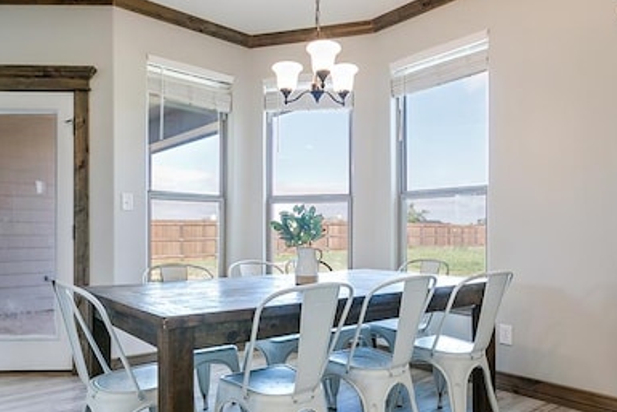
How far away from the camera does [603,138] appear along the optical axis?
9.74 ft

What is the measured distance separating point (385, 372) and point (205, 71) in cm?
289

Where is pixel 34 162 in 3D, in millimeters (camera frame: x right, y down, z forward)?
(-1908, -300, 3550)

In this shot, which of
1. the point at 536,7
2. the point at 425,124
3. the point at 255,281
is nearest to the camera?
the point at 255,281

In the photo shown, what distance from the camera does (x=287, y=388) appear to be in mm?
1920

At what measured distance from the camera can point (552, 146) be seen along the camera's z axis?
317cm

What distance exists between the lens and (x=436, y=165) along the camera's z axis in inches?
154

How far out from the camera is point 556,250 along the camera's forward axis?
3136mm

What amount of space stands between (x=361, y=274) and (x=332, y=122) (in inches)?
68.4

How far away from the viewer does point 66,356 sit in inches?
137

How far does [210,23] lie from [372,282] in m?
2.59

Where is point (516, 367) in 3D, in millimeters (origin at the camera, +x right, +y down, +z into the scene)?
(1246, 981, 3275)

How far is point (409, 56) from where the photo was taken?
3943 millimetres

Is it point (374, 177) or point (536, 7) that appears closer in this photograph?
point (536, 7)

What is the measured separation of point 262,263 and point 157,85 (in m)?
1.59

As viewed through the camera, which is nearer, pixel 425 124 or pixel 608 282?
pixel 608 282

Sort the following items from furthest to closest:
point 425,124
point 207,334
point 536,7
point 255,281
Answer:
point 425,124
point 536,7
point 255,281
point 207,334

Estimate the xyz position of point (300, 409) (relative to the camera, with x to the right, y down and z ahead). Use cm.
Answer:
(-3, 73, 187)

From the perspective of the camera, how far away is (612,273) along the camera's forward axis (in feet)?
9.58

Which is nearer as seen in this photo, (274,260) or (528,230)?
(528,230)

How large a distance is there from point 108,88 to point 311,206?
183 cm

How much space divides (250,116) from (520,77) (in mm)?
2100

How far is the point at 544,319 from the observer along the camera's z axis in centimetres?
317
